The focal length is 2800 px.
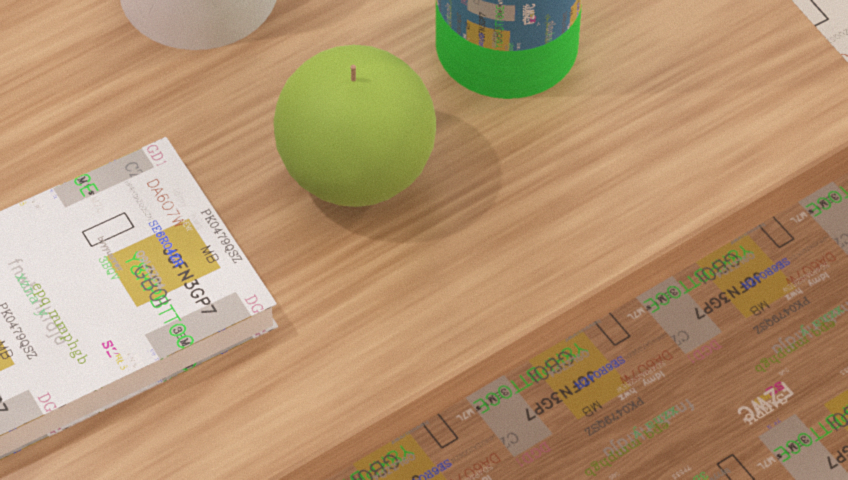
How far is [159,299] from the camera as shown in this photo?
1.36 metres

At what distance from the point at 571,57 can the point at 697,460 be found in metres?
0.66

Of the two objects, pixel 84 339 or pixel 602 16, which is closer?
pixel 84 339

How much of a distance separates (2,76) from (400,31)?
21.1cm

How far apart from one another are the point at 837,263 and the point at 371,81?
0.86 meters

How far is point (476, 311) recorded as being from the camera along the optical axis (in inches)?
54.49

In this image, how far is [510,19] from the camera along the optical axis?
1406 millimetres

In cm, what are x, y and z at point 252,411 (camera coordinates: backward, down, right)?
(-135.1, 8.3, -8.3)

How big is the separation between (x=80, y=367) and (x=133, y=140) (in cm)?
15.4

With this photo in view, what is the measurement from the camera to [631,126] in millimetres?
1450

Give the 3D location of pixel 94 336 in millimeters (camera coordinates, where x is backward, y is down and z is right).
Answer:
(-1350, 47, -159)

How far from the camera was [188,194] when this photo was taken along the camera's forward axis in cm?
139.8

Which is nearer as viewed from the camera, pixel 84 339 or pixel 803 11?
pixel 84 339

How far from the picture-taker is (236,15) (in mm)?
1465

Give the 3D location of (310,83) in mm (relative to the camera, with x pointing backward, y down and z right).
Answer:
(-1376, -77, -56)

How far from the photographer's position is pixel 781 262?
215.9 centimetres

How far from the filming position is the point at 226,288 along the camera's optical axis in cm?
136.6

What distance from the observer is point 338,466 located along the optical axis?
1.36 meters

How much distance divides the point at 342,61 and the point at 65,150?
16.2cm

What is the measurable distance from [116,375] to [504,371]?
0.20 meters
